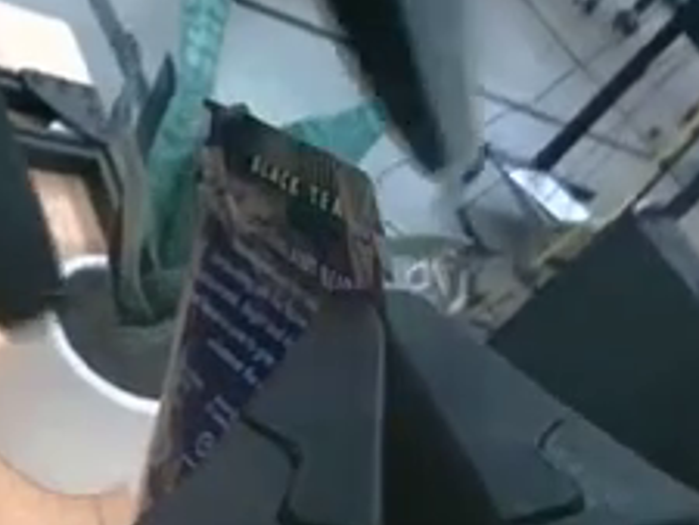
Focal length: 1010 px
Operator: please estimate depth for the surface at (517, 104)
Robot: 410 cm
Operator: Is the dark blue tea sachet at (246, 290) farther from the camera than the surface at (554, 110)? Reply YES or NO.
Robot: NO
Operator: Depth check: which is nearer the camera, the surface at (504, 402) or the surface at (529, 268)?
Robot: the surface at (504, 402)
